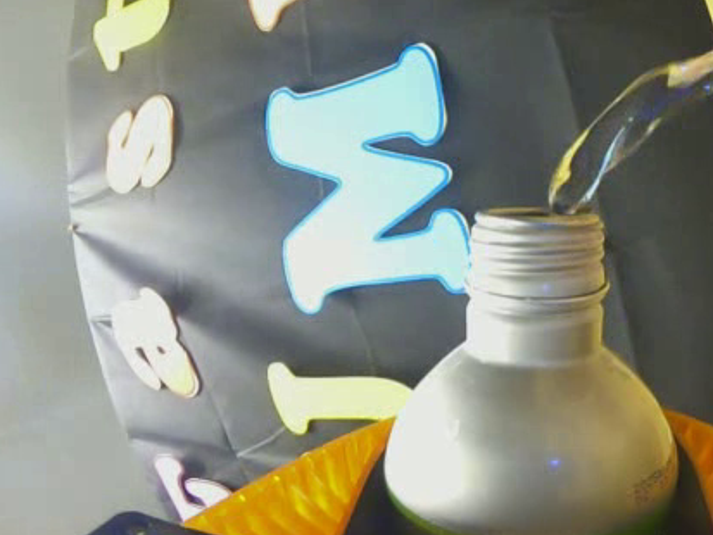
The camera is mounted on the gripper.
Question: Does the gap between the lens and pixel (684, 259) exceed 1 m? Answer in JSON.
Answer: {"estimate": false}

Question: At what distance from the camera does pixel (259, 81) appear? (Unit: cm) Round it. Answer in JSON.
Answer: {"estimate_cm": 82}

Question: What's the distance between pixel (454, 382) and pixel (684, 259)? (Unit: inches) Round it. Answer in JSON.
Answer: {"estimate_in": 21}

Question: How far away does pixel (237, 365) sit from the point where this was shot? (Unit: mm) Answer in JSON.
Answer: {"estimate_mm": 919}

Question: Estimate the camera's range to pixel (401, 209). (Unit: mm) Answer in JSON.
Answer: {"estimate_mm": 692}

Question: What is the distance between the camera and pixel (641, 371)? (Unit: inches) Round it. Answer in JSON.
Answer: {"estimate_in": 22}

